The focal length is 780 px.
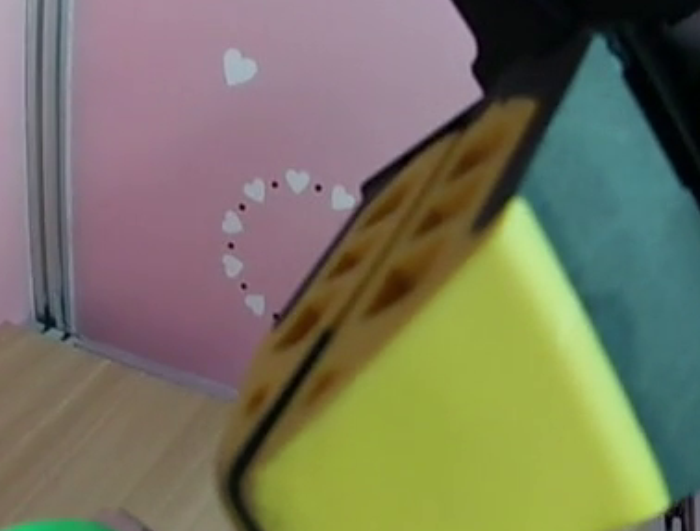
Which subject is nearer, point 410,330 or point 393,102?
point 410,330

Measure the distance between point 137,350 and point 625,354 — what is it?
86.0 cm

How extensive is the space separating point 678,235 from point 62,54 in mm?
781

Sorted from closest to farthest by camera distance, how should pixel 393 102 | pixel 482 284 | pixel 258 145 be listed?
1. pixel 482 284
2. pixel 393 102
3. pixel 258 145

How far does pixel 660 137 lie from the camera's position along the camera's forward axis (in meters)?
0.104

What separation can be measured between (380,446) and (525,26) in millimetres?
89

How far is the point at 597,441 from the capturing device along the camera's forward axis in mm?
67

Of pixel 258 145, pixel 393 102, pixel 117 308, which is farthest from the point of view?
pixel 117 308

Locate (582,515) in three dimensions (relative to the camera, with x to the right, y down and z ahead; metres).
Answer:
(0.022, 0.023, 0.067)

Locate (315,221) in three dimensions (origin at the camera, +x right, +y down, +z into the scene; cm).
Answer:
(-3.2, -4.2, 74.7)

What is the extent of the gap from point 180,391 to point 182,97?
0.291 m

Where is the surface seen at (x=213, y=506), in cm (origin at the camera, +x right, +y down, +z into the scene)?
(-11.0, 19.9, 61.2)

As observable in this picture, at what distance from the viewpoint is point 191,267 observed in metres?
0.813

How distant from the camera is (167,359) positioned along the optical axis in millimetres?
872

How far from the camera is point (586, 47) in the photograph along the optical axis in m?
0.088

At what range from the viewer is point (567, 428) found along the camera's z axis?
0.067m

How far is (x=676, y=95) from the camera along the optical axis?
0.106 m

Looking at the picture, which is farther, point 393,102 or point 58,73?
point 58,73

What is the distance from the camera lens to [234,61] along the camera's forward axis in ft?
2.336

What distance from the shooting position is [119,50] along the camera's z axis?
29.34 inches

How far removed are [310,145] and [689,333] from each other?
25.79 inches
